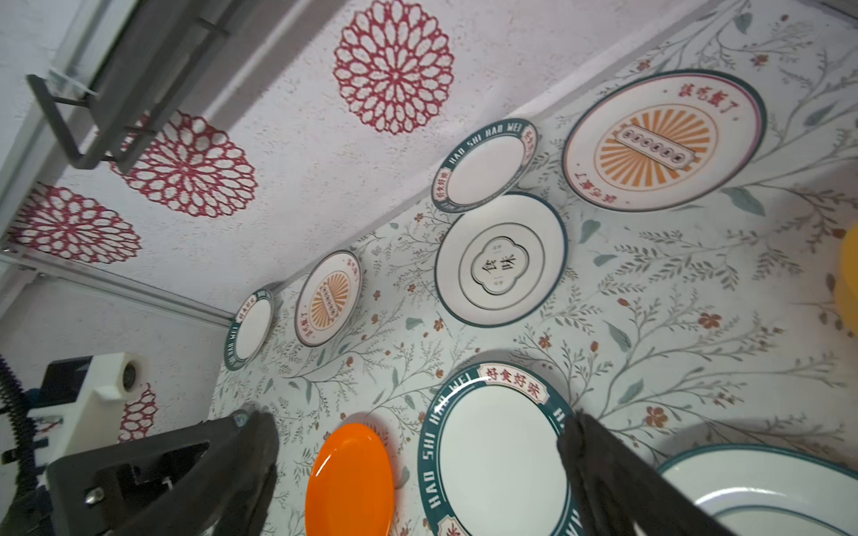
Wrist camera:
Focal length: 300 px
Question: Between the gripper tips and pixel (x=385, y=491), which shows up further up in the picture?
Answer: The gripper tips.

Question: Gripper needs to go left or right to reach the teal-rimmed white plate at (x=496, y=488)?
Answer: Right.

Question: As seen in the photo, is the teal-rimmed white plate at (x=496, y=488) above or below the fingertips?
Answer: Below.

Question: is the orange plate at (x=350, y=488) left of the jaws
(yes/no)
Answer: Yes.

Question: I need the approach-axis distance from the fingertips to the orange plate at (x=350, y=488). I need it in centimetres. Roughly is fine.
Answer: Roughly 16 centimetres.

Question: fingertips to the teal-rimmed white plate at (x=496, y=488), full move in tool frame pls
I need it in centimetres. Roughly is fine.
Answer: Right: 7 centimetres, down: 24 centimetres, forward: 11 centimetres.

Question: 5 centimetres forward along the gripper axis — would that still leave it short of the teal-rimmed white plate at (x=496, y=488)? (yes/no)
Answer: Yes.

